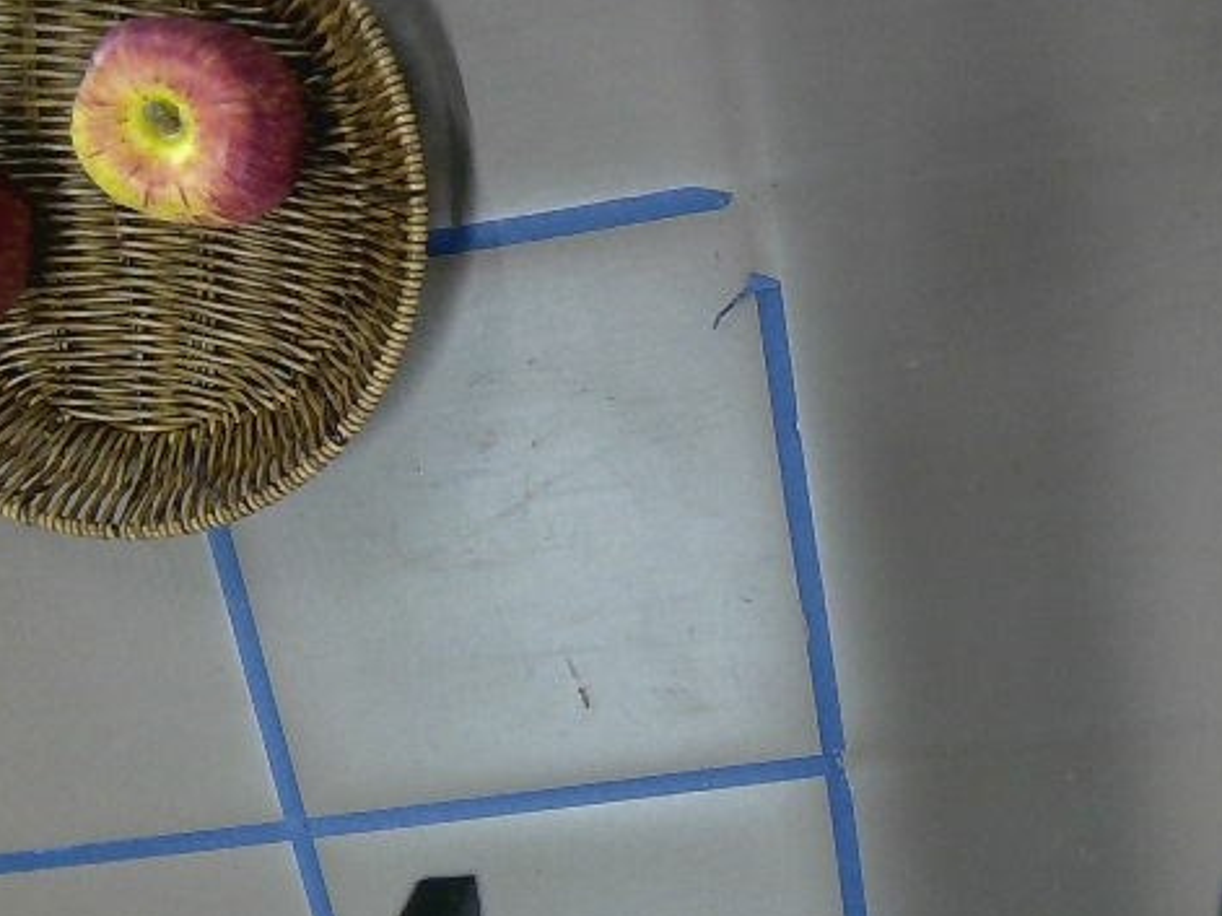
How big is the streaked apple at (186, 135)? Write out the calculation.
Actual span: about 6.5 cm
Edge pixels: (176, 221), (201, 20)
Apparent span = sqrt((201 - 176)^2 + (221 - 20)^2) = 203 px
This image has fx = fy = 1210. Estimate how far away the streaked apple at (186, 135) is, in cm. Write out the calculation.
Depth = focal length * actual span / apparent span = 1210 * 6.5 / 203 = 38.7 cm
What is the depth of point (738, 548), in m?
0.496
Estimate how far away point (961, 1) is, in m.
0.434
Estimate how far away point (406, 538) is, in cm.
50.1
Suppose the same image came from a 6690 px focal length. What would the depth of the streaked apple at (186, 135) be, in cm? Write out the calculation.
Depth = focal length * actual span / apparent span = 6690 * 6.5 / 203 = 214.2 cm
